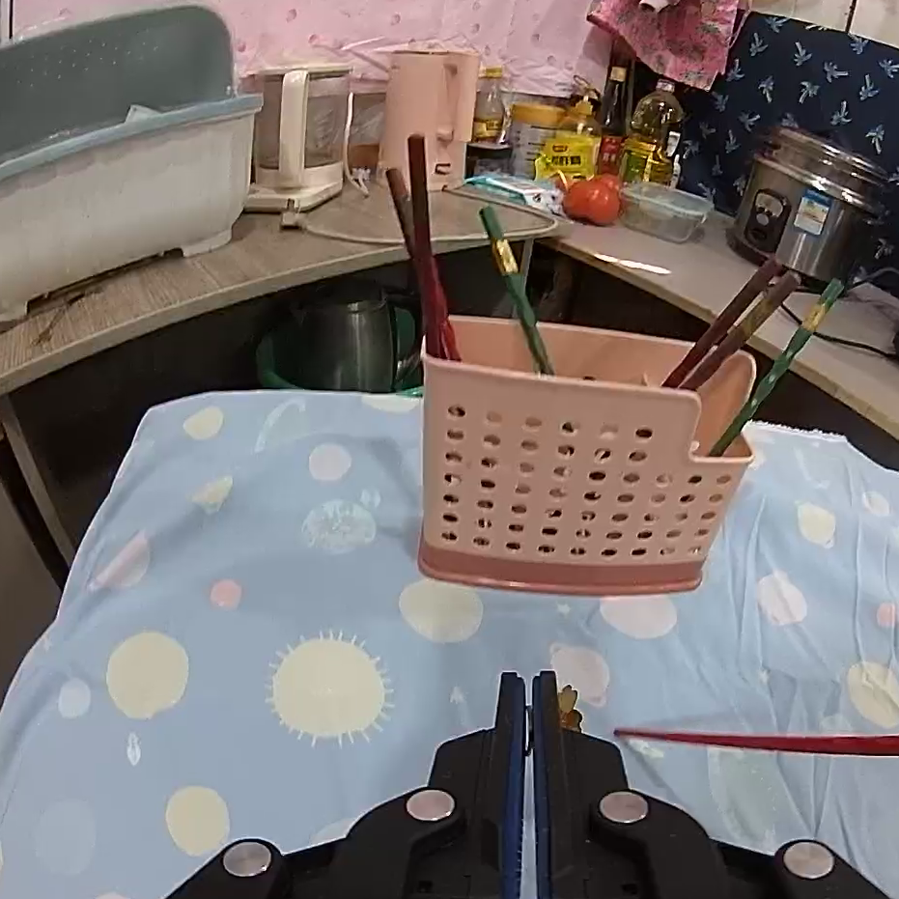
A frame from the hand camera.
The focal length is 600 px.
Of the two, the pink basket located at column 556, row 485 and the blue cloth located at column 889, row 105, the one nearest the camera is the pink basket.
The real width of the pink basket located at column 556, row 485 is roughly 18 cm.
